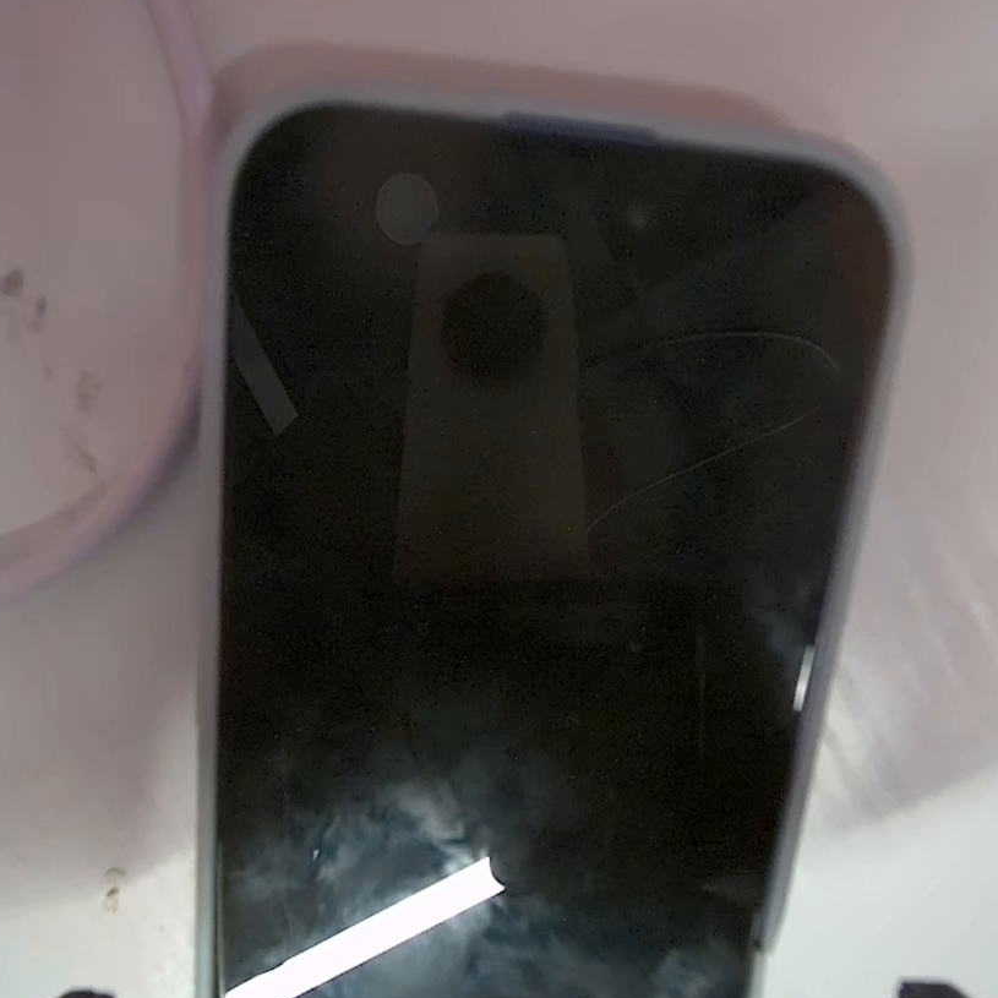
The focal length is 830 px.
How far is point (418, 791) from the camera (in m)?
0.102
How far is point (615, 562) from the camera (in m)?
0.096
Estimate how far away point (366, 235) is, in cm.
8.7
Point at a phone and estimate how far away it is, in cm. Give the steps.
Pixel: (543, 677)
Endpoints: (204, 666), (826, 704)
Span in the image = √((826 - 204)² + (704 - 666)²) = 623 px
Physical span ≈ 7.6 cm
Distance = focal length × physical span / span in the image = 830 × 7.6 / 623 = 10.1 cm
